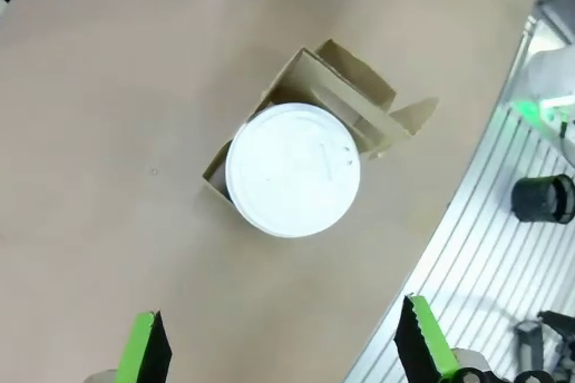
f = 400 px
1. Could you tell me the width of the white lid @ (294,158), in mm? Use a full sentence.
The white lid @ (294,158) is roughly 92 mm across.
2. Compute the depth of the white lid @ (294,158) in camera coordinates. Report lengths in mm. Use a full sentence.
Seen from the camera, the white lid @ (294,158) lies at a depth of 266 mm.
